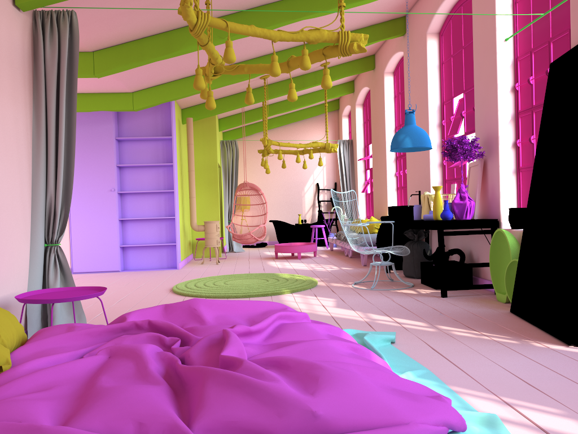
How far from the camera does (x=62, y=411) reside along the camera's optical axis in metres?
1.58

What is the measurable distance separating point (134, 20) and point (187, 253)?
5467mm

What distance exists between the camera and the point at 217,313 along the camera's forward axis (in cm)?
278

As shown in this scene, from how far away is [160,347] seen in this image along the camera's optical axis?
2172mm

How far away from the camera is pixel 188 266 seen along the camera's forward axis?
9.36 meters

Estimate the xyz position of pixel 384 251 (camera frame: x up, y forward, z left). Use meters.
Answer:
(-0.35, 6.13, -1.17)

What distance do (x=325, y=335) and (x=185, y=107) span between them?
817 centimetres

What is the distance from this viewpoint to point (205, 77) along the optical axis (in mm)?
5051

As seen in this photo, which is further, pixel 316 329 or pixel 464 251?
pixel 464 251

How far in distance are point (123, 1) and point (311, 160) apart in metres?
9.80

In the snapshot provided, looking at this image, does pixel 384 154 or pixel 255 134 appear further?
pixel 255 134

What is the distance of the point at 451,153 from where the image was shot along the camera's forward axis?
220 inches

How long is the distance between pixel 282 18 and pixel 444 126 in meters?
2.87

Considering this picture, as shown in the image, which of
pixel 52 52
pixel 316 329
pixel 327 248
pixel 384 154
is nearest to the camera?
pixel 316 329

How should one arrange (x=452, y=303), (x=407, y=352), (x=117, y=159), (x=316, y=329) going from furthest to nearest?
(x=117, y=159), (x=452, y=303), (x=407, y=352), (x=316, y=329)

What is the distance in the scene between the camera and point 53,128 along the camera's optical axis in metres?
4.21

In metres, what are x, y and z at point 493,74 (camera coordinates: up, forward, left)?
(1.61, 5.44, -2.22)

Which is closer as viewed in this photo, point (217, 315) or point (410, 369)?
point (217, 315)

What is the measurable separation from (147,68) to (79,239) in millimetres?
3385

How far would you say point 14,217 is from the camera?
3837 mm

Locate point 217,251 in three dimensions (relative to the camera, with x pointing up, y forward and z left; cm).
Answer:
(-54, 953, 137)

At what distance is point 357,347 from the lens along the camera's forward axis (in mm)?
2400

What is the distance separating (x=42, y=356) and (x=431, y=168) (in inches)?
248
